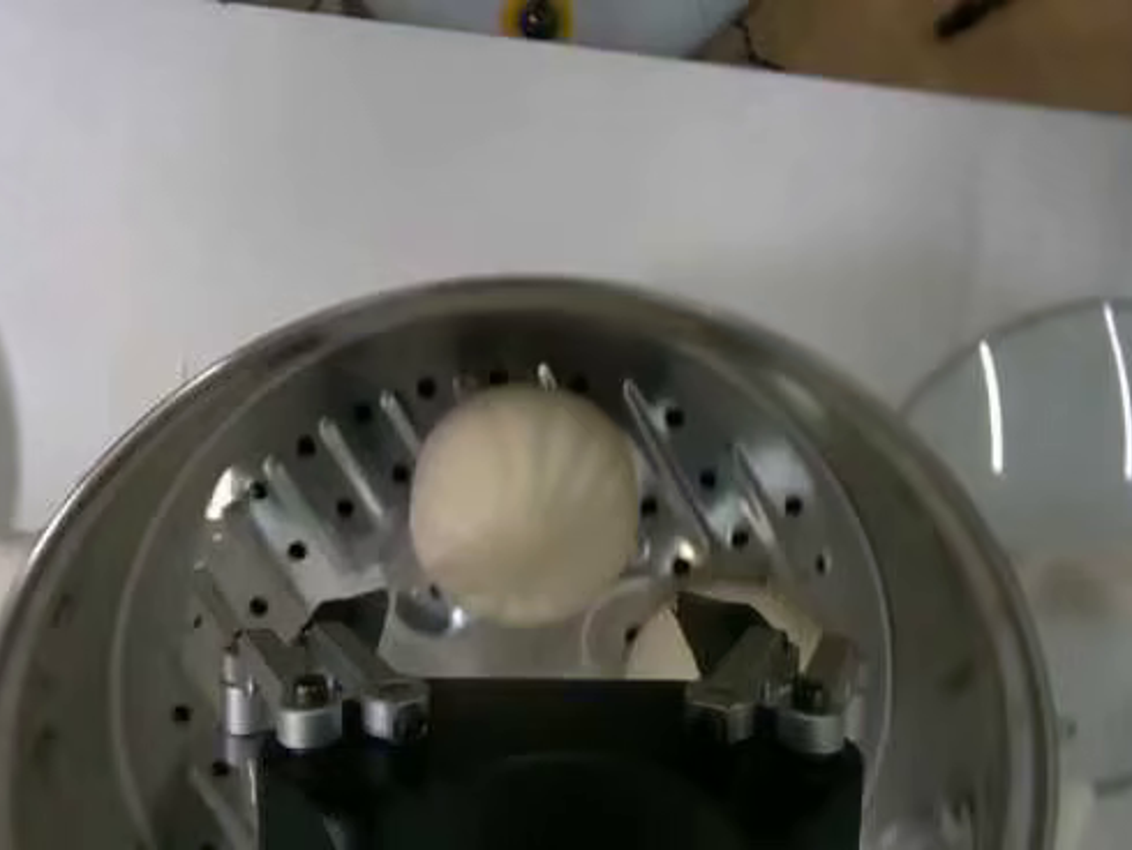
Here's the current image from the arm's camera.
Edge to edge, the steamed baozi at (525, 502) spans seven centimetres.
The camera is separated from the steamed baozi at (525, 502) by twenty-two centimetres.
